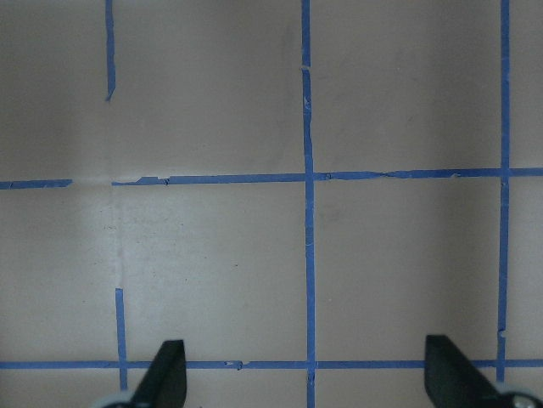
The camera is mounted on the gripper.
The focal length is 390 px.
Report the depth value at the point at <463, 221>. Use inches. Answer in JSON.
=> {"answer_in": 19.1}
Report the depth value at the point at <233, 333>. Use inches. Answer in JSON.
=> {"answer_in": 20.1}
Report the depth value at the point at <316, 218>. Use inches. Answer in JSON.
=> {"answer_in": 19.5}
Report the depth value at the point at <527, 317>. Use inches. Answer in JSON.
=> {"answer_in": 19.3}
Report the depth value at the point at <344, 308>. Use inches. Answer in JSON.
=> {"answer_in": 19.7}
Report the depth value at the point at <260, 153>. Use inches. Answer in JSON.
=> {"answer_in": 19.4}
